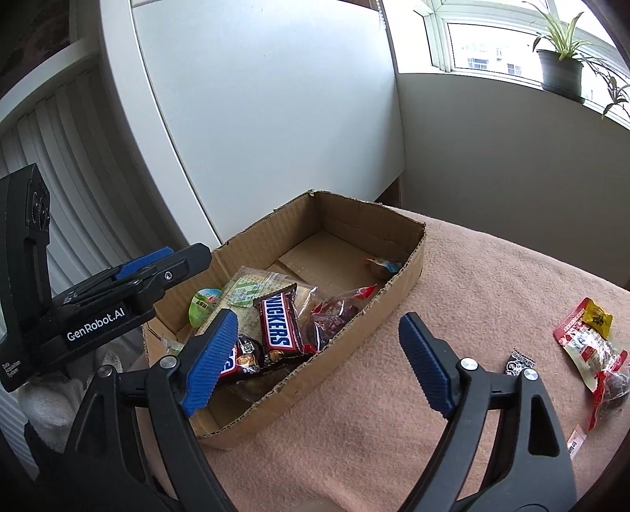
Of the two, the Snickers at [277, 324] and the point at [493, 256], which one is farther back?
point at [493, 256]
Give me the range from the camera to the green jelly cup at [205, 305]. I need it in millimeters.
233
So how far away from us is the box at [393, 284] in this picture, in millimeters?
167
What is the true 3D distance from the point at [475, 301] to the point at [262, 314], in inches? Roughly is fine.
8
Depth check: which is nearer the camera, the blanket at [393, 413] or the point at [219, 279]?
blanket at [393, 413]
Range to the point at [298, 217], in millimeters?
302
